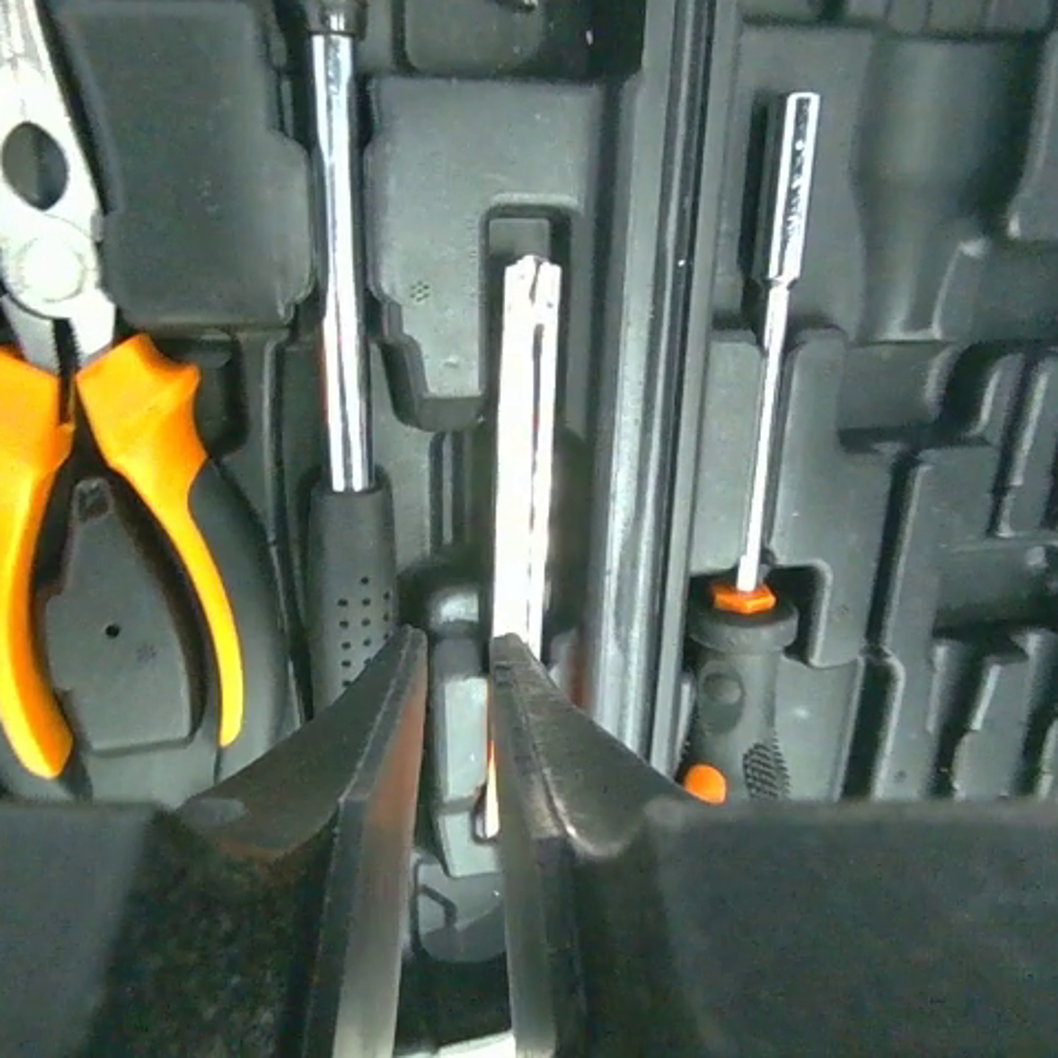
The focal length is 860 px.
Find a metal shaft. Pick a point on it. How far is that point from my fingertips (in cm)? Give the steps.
Where the fingertips would meet: at (453, 647), depth ~ 14.9 cm
Metal shaft: at (530, 441), depth ~ 16.1 cm
Ahead = object depth - fingertip depth = 16.1 - 14.9 = 1.2 cm
Right of the fingertips ~ 1.4 cm
Down from the fingertips ~ -3.7 cm
Total distance = sqrt(ahead**2 + right**2 + down**2) = sqrt(1.2**2 + 1.4**2 + (-3.7)**2) = 4.1 cm
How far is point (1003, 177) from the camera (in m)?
0.174
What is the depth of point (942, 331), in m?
0.185
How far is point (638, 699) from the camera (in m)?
0.184
